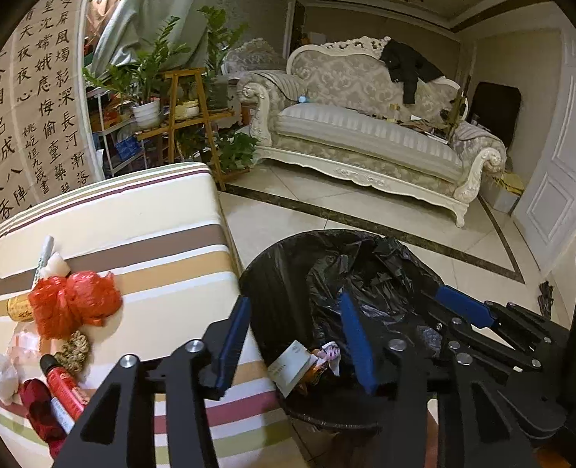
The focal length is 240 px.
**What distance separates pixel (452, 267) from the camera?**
108.2 cm.

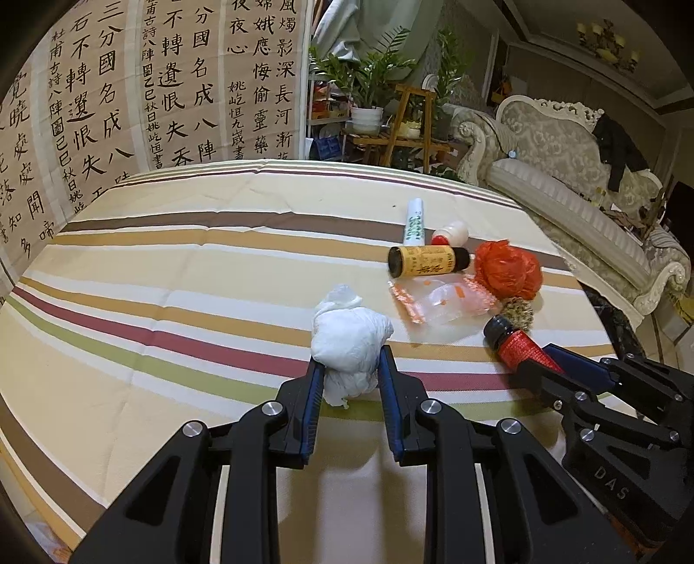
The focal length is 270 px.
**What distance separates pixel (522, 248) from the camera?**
26.8 cm.

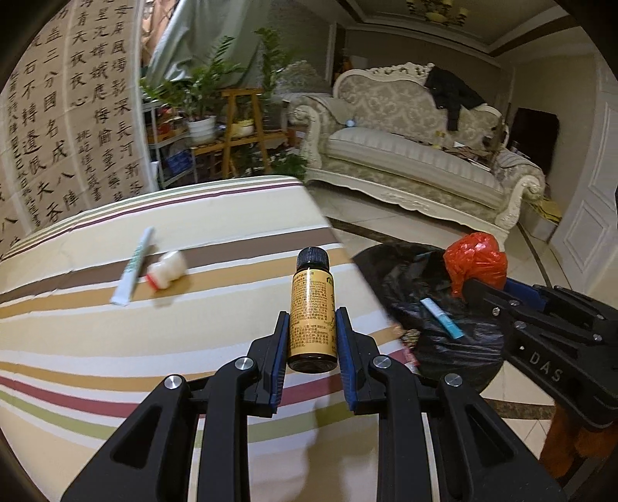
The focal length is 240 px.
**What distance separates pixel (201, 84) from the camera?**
83.4 cm.

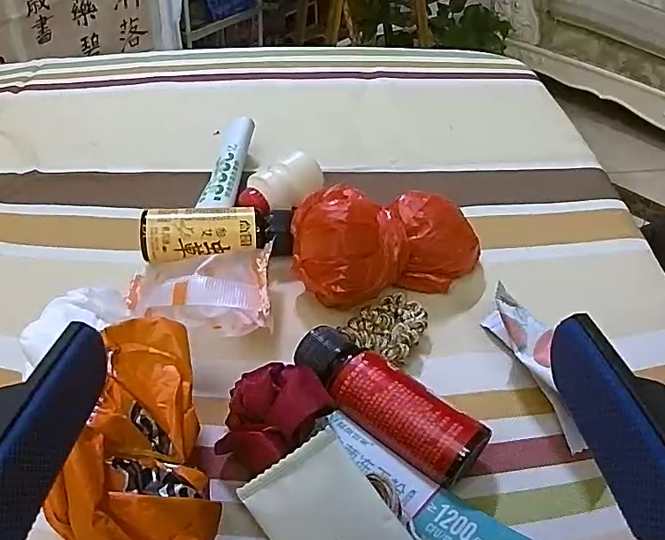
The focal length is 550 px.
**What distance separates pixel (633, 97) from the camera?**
139.6 cm.

